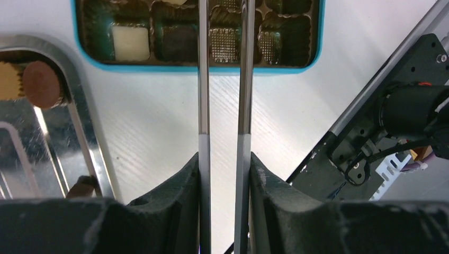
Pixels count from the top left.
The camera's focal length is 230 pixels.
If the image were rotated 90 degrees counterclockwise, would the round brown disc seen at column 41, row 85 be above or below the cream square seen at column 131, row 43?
below
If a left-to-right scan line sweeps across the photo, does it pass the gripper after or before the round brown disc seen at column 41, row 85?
after
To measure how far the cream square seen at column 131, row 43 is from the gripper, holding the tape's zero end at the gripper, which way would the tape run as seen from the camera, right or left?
left
